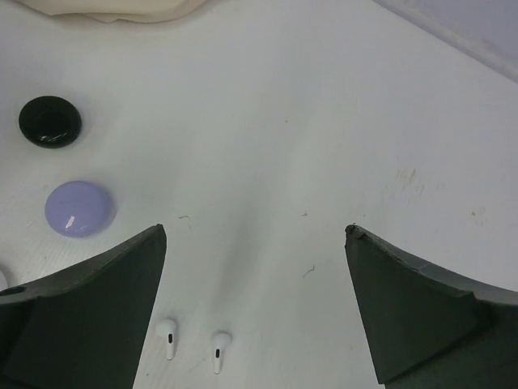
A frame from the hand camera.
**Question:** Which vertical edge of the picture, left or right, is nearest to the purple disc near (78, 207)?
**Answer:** Left.

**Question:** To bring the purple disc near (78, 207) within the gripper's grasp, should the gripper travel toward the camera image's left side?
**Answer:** Yes.

